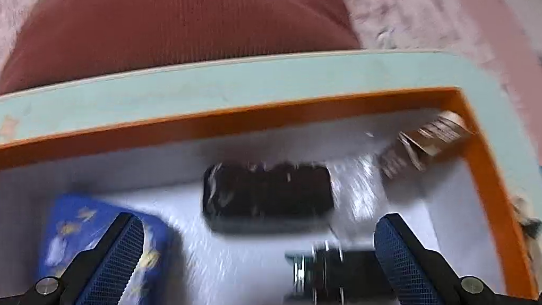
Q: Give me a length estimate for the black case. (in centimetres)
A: It measures roughly 6.4 centimeters.
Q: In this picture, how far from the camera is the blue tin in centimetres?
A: Estimated at 13.3 centimeters.
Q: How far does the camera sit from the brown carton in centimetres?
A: About 14.6 centimeters.
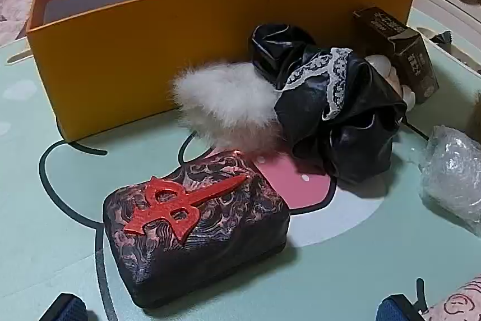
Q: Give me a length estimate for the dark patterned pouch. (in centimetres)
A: It measures roughly 6.2 centimeters.
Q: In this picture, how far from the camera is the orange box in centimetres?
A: Estimated at 15.8 centimeters.
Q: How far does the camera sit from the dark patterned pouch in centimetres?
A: About 11.5 centimeters.
